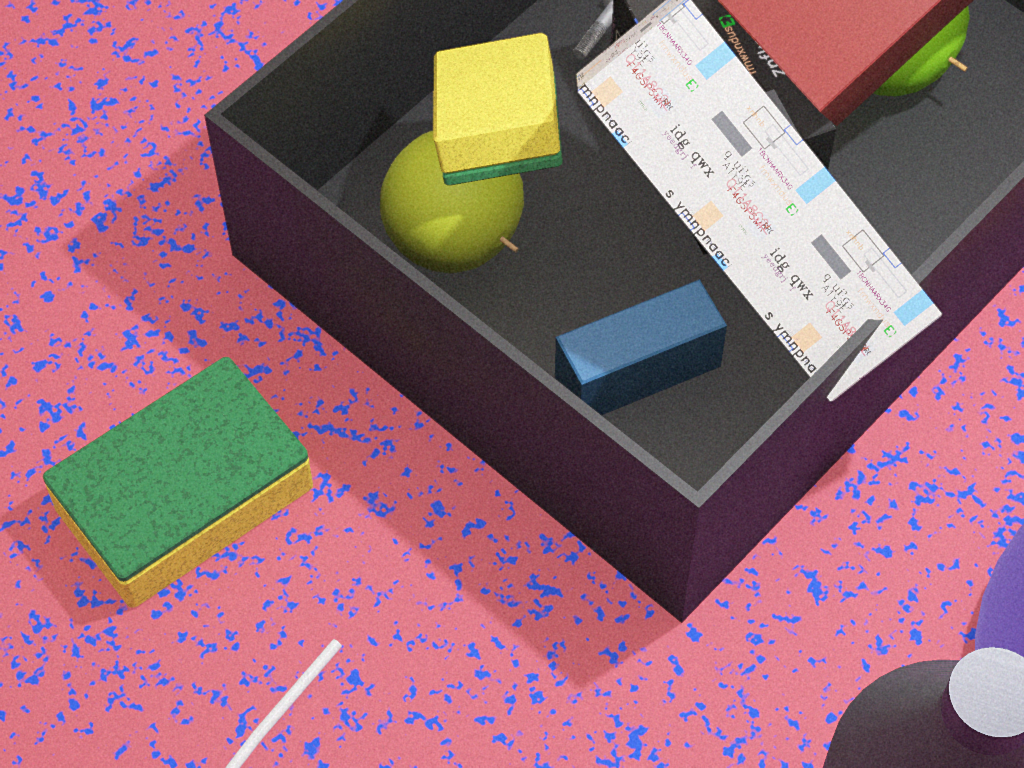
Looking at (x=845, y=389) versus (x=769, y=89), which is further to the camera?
(x=769, y=89)

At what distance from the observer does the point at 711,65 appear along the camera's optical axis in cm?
99.4

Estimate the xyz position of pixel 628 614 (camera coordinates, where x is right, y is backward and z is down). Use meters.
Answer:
(0.054, -1.076, 0.107)

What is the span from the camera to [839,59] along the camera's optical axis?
1080 millimetres

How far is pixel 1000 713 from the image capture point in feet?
2.364

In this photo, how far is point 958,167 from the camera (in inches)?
47.09

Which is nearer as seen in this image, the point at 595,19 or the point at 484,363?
the point at 484,363

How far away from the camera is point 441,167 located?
1.079m

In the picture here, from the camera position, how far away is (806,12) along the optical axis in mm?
1085

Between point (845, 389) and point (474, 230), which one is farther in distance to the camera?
point (474, 230)

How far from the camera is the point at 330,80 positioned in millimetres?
1130

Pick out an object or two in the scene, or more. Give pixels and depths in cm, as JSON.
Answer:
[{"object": "box", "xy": [753, 191], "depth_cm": 100.4}, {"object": "bolt", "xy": [594, 32], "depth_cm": 122.6}]

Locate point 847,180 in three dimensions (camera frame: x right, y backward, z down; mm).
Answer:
(173, -1192, -105)

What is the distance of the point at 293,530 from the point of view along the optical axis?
3.602 ft

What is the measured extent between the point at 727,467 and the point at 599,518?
0.098m

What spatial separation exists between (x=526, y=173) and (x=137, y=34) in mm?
229

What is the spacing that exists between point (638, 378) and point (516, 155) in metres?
0.123

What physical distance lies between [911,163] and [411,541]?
0.333 metres
